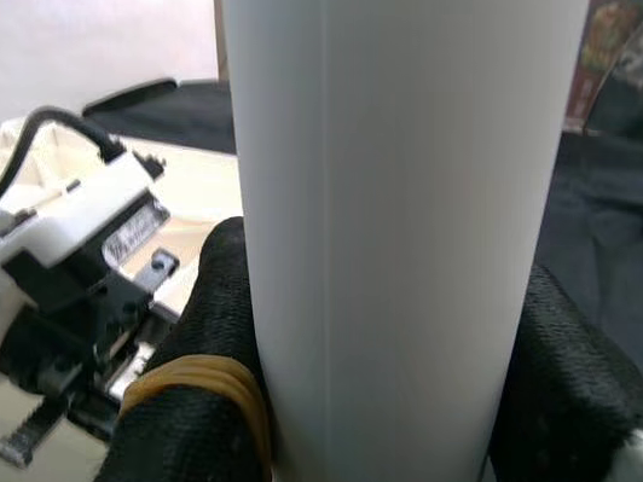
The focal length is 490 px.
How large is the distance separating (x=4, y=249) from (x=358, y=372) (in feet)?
0.440

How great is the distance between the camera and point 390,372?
0.184ft

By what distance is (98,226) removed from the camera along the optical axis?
0.152m

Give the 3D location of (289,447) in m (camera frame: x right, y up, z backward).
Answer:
(-0.004, -0.027, -0.065)

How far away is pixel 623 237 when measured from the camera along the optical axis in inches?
18.47

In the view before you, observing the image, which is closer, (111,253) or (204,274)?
(204,274)

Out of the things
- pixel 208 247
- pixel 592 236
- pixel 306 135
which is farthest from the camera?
pixel 592 236

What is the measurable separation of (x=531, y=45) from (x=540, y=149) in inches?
0.53

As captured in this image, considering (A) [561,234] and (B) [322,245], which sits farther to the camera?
(A) [561,234]

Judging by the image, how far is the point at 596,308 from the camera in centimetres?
36.9

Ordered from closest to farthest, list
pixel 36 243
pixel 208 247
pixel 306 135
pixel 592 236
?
1. pixel 306 135
2. pixel 208 247
3. pixel 36 243
4. pixel 592 236

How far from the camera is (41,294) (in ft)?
0.514

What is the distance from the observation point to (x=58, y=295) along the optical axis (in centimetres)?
15.9

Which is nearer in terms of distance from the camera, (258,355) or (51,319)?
(258,355)

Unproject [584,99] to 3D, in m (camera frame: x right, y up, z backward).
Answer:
(0.374, 0.202, -0.687)

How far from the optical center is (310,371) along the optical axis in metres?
0.058

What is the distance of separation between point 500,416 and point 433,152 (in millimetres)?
38

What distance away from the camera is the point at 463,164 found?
55 millimetres

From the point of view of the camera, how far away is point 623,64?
0.651m

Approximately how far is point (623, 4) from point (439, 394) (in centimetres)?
76.2

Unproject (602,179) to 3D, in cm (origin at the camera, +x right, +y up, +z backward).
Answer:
(35.4, 7.8, -61.1)

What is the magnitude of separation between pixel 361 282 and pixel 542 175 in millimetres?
28

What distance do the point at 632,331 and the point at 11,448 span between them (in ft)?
1.226
